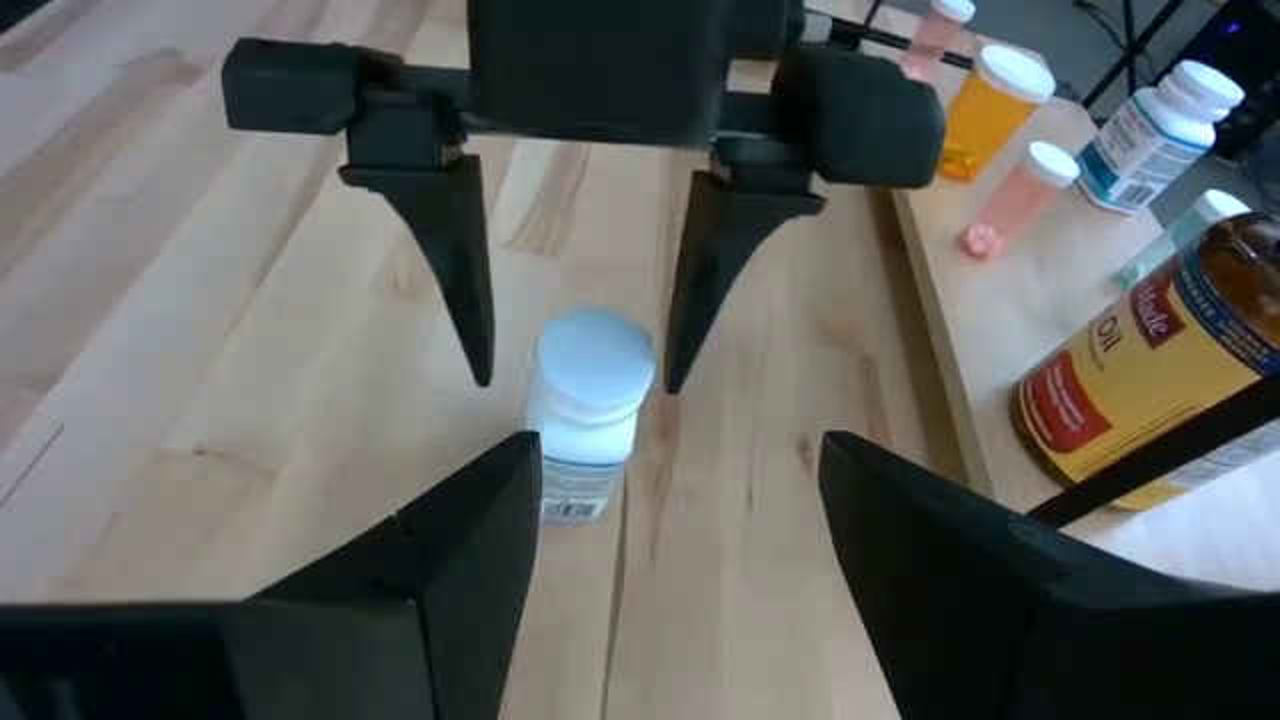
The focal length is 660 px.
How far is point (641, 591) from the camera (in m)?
0.250
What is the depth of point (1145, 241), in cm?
41.2
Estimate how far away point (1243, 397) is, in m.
0.172
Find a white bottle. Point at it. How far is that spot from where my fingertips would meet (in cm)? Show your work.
Where the fingertips would meet: at (702, 466), depth: about 10.9 cm
White bottle: at (593, 353), depth: about 20.8 cm
Forward = object depth - fingertip depth = 20.8 - 10.9 = 9.9 cm
Right of the fingertips: about -2.5 cm
Down from the fingertips: about -1.9 cm
Straight-line distance = sqrt(forward^2 + right^2 + down^2) = sqrt(9.9^2 + (-2.5)^2 + (-1.9)^2) = 10.4 cm
